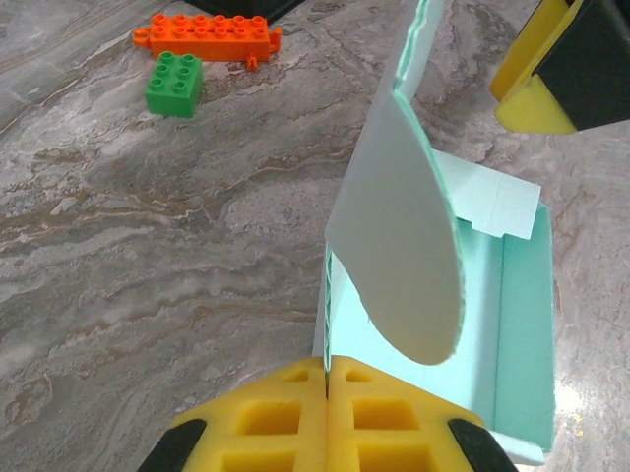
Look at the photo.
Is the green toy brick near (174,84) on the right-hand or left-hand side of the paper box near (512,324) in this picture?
left

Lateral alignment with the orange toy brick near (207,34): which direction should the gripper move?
left

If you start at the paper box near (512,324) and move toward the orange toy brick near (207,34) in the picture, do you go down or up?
up

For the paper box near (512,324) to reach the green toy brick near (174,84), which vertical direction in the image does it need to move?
up

